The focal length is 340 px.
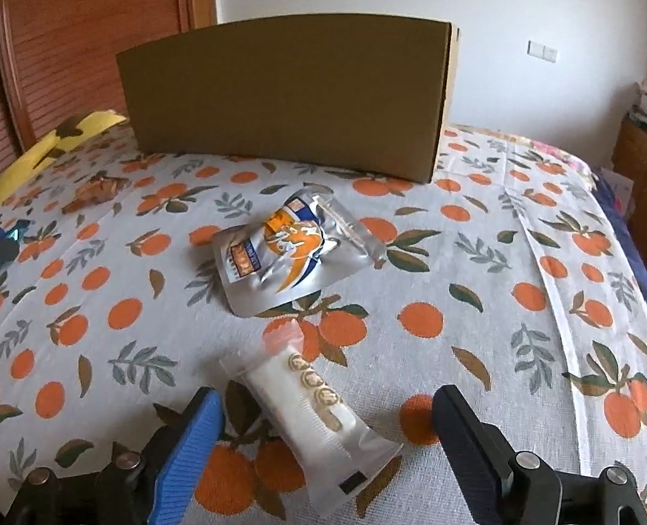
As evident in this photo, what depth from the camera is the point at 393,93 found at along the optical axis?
205 millimetres

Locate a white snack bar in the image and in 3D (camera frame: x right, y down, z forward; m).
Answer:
(319, 425), at (-0.001, 0.051, 0.097)

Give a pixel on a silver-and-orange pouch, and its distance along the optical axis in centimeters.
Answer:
(289, 252), 16.7 centimeters

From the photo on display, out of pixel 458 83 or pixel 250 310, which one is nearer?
pixel 250 310

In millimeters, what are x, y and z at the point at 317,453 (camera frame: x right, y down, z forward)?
(-2, 57, 90)

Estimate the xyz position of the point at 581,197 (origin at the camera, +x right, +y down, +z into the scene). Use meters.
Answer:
(0.243, -0.071, 0.249)

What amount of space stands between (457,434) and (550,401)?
0.064m

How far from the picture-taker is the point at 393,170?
0.245 m

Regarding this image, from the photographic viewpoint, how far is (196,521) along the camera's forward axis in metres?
0.081

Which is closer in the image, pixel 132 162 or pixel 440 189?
pixel 440 189

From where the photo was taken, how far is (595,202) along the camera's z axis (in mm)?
243

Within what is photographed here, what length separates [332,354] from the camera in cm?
13.4

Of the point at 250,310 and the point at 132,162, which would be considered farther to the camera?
the point at 132,162

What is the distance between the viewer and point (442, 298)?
0.156 meters

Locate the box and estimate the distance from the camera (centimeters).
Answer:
(286, 100), 23.6 centimeters

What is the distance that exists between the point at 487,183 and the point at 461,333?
0.539 ft

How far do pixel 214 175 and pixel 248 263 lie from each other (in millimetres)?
131

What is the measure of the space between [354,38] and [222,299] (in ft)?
0.597

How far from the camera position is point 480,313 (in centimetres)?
14.9

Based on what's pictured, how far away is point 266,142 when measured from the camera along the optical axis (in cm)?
26.8
